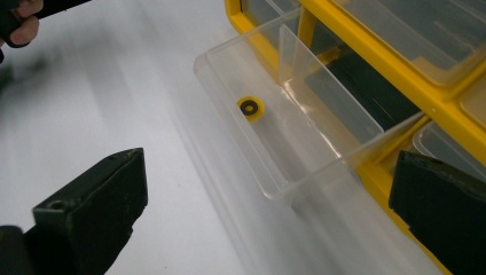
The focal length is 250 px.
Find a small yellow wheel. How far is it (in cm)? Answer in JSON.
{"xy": [250, 104], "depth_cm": 25.0}
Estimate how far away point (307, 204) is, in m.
0.230
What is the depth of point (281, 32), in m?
0.201
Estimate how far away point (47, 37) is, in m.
0.366
